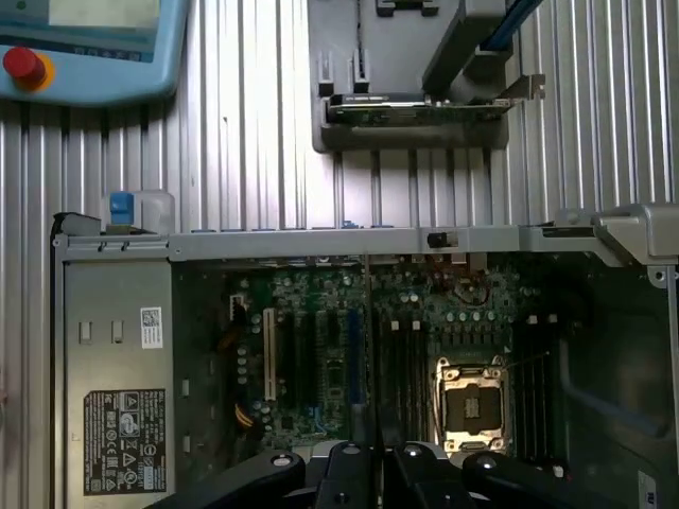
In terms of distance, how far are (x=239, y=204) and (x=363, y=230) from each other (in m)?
0.21

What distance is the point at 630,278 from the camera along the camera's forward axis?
31.4 centimetres

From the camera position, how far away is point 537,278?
1.379ft

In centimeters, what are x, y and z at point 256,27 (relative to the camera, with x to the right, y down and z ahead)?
(-8.7, -24.4, 43.5)

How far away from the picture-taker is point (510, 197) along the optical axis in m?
0.44

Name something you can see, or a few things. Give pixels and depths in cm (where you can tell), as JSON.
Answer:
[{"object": "teach pendant", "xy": [94, 48], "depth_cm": 39.3}, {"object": "processor socket", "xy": [472, 393], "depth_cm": 41.0}, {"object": "green motherboard", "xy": [319, 350], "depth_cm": 40.9}, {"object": "ram", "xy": [366, 350]}]

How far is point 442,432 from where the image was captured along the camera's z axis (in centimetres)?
40.8

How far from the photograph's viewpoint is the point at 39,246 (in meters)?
0.41

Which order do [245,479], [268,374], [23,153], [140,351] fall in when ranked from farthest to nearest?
[23,153] → [268,374] → [140,351] → [245,479]

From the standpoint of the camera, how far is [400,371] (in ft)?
1.34

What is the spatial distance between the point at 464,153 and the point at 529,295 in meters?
0.16

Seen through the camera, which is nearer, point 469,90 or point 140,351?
point 140,351

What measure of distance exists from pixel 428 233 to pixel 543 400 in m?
0.26

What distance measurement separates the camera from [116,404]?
0.839 ft

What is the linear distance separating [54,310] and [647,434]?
16.34 inches

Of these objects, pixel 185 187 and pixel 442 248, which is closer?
pixel 442 248

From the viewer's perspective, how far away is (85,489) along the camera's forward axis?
0.25 m

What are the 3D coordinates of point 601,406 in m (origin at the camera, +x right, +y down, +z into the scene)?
(0.228, 0.128, 0.359)
